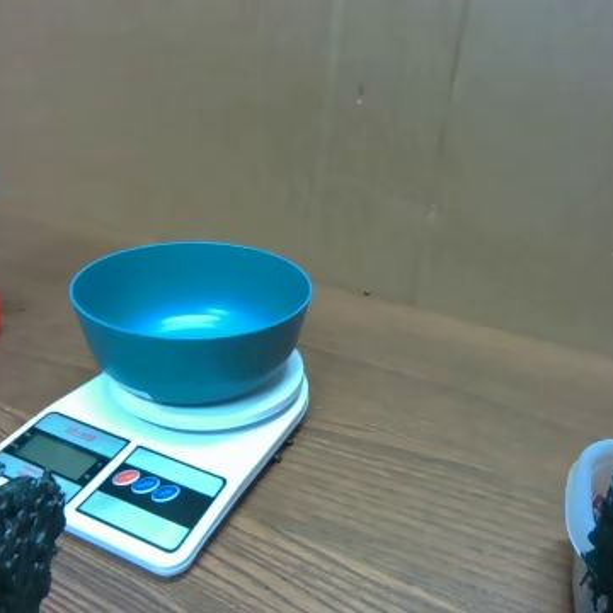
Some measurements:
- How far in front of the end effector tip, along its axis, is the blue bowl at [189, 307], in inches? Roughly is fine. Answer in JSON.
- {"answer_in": 14}
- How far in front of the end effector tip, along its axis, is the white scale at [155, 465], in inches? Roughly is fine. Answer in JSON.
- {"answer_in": 8}
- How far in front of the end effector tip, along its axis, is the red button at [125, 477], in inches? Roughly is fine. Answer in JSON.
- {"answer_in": 7}
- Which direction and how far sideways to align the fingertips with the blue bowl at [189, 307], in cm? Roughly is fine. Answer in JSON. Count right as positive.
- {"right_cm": -12}
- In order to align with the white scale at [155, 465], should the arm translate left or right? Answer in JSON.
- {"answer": "left"}
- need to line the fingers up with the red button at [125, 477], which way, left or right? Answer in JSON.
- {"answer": "left"}
